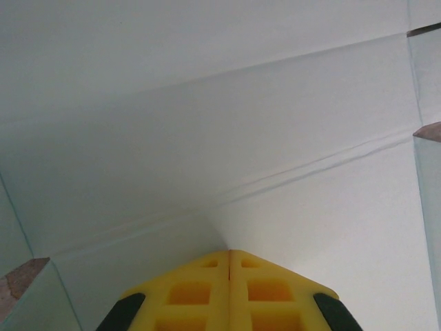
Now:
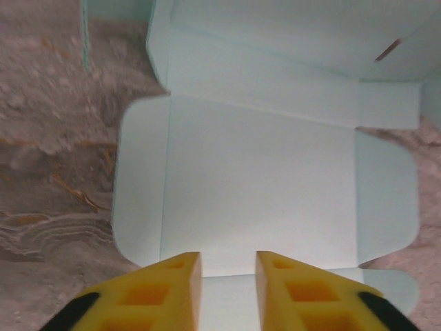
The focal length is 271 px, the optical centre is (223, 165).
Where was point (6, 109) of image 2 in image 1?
out of view
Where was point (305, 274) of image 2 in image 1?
on the gripper
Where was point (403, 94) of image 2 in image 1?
out of view
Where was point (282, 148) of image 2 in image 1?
[203, 123]
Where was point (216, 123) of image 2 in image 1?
[37, 116]
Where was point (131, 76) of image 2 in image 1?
out of view
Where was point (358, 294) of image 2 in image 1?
on the gripper
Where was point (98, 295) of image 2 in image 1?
on the gripper
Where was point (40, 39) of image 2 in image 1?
out of view
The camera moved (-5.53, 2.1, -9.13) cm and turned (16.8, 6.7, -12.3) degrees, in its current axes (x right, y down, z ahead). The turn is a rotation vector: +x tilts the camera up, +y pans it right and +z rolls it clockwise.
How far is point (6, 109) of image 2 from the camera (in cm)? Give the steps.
Same point in image 1: out of view, so can't triangulate
Estimated depth ~ 12.5 cm
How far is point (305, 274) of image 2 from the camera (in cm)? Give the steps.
Same point in image 1: it moves with the camera, so can't triangulate
Estimated depth ~ 7.2 cm
